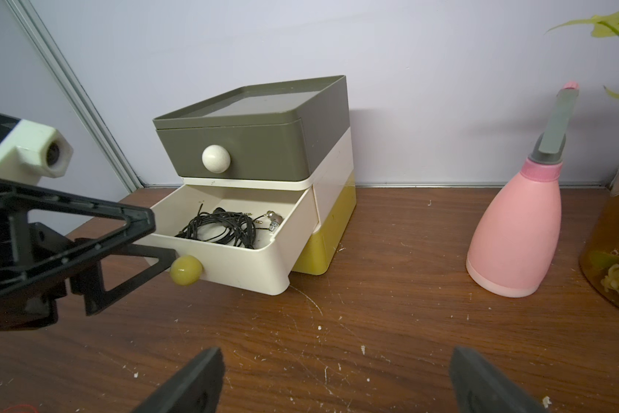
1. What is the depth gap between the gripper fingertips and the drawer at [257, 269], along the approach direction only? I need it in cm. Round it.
about 14 cm
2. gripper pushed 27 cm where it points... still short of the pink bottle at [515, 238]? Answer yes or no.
no
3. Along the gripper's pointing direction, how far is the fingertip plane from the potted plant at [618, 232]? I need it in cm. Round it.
about 18 cm
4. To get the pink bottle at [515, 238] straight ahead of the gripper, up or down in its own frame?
down
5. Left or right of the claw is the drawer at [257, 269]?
left
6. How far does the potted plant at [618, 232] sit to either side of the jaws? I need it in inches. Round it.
right: 12 in
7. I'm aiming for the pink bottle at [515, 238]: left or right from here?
right
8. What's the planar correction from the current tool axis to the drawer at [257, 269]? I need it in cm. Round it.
left: 7 cm and down: 6 cm
